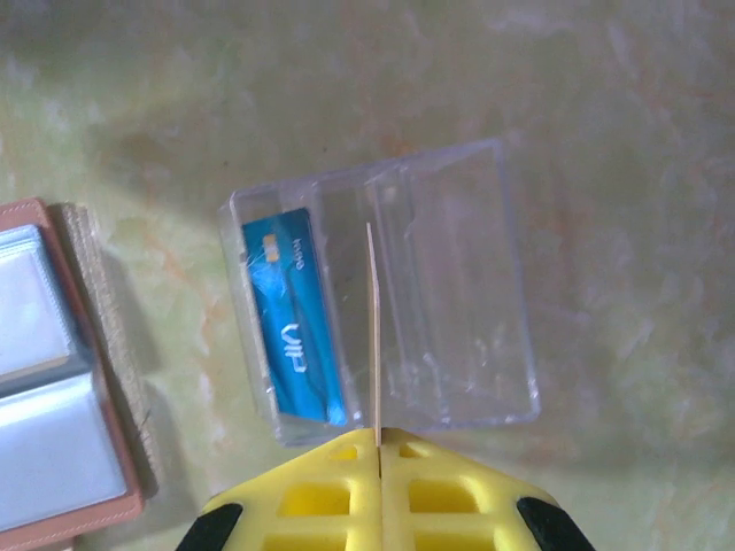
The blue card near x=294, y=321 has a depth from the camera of 18.4 centimetres.
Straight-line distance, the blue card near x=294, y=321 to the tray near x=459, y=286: 8.6 centimetres.
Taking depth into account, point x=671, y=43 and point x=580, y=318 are 14.4 centimetres apart.
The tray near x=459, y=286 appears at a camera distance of 22.3 centimetres.
